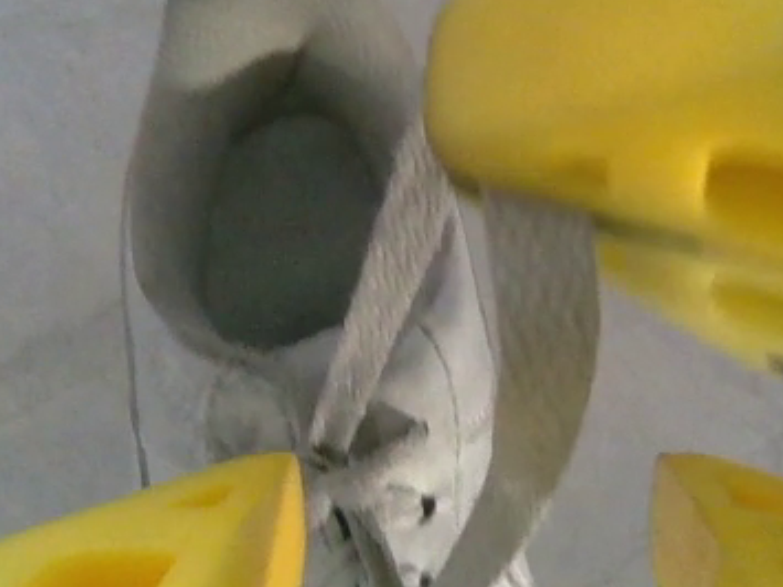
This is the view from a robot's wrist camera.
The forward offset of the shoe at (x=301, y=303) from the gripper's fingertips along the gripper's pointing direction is 5 inches.
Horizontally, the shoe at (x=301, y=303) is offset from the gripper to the left.
